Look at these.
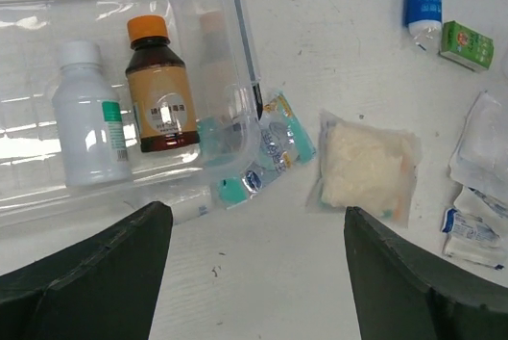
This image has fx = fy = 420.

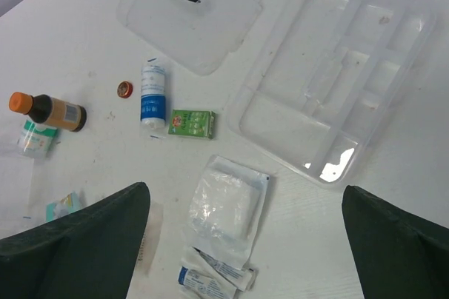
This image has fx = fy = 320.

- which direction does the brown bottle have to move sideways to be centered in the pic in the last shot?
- Right.
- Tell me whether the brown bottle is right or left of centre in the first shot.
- Left.
